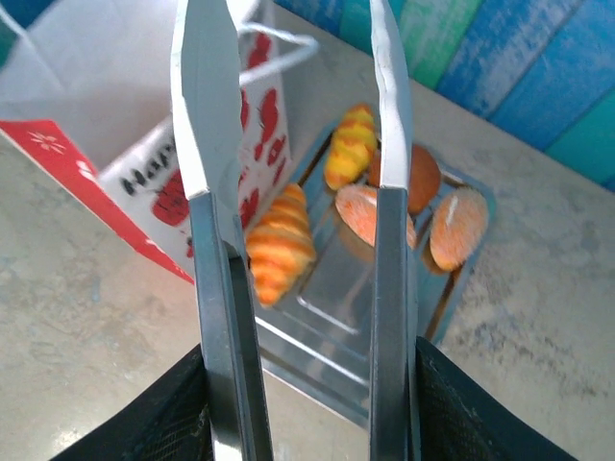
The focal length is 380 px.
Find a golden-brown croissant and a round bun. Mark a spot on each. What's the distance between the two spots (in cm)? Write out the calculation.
Golden-brown croissant: pixel (279, 244), depth ≈ 42.6 cm
Round bun: pixel (462, 215), depth ≈ 45.2 cm
Gap in the image plane ≈ 22.1 cm
Depth gap = 45.2 - 42.6 = 2.6 cm
Distance = sqrt(gap in the image plane^2 + depth gap^2) = sqrt(22.1^2 + 2.6^2) = 22.3 cm
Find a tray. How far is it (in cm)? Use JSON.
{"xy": [314, 333], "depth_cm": 44.3}
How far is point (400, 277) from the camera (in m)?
0.091
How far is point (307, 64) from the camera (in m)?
0.591
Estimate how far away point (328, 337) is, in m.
0.442
